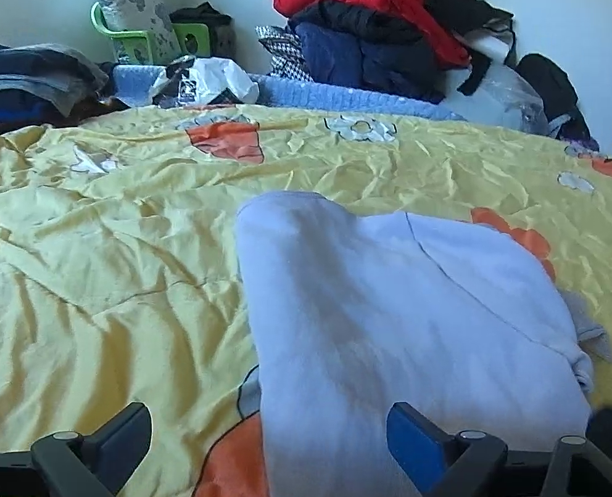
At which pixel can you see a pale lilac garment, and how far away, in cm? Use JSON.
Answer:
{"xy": [405, 322], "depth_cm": 22.7}

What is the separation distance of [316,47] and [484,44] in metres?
0.626

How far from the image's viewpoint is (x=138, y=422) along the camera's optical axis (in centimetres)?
11.3

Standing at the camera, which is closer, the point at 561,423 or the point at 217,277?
the point at 561,423

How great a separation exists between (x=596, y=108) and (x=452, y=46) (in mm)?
782

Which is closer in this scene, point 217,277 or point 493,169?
point 217,277

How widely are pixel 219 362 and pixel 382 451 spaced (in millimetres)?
97

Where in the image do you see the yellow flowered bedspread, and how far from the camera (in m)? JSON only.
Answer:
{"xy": [28, 272], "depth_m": 0.264}

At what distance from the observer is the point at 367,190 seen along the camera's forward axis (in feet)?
1.343

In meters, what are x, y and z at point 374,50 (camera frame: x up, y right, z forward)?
(0.630, 0.224, 1.359)

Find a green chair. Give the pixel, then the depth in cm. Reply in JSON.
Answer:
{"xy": [145, 35], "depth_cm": 171.7}

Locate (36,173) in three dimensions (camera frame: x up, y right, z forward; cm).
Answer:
(8.2, -26.7, 40.2)

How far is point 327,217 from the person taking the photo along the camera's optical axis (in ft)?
0.996

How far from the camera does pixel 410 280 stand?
0.828ft

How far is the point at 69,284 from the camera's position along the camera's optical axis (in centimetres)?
25.6

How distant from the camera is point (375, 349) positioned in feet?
0.669

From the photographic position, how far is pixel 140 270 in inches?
10.74

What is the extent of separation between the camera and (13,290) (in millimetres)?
246

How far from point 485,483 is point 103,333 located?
20.5 cm

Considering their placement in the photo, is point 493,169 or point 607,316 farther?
point 493,169
